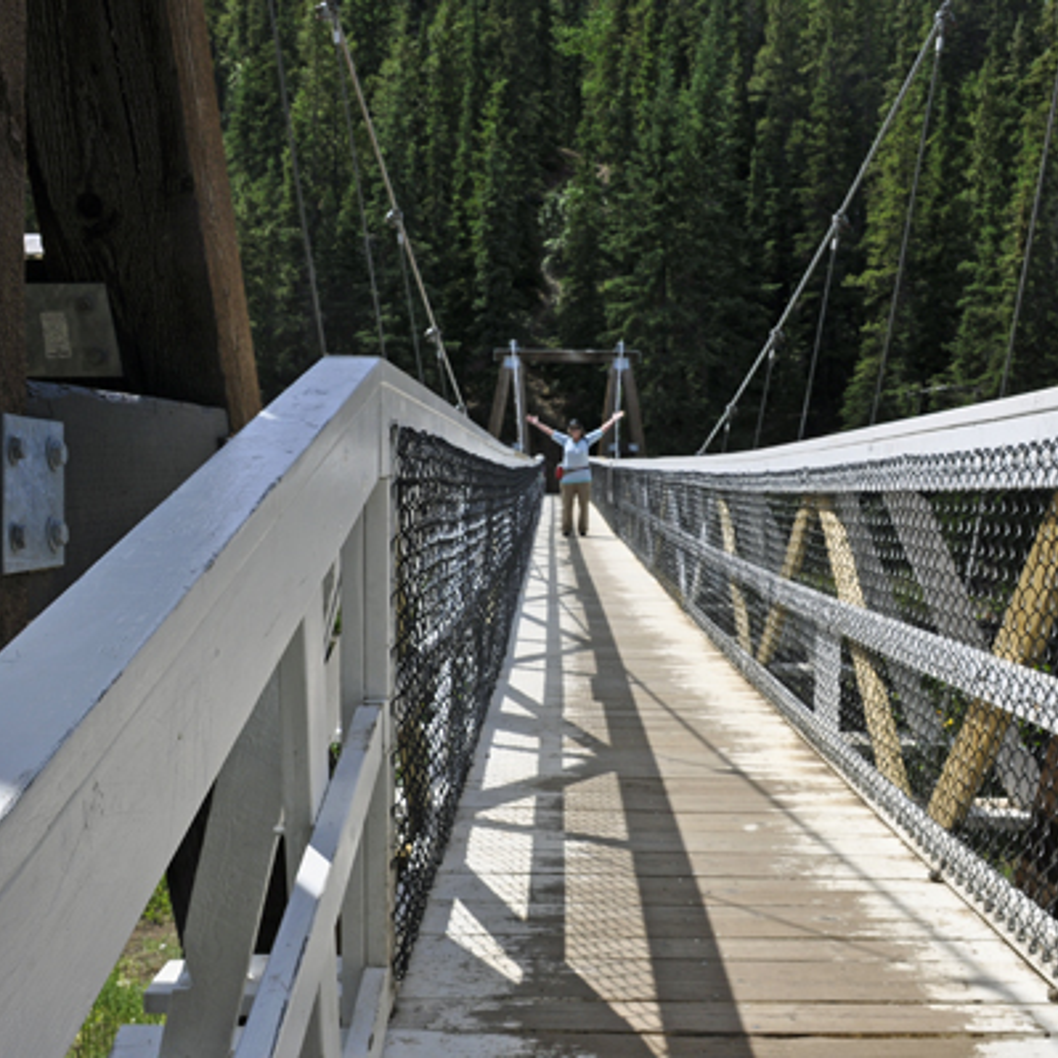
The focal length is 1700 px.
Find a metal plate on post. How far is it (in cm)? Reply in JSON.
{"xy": [33, 494], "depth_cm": 294.0}
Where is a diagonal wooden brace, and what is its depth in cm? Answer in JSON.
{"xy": [1019, 643], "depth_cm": 417.8}
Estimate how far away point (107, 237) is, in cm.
370.5
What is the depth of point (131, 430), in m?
3.46
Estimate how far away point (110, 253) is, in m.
3.71
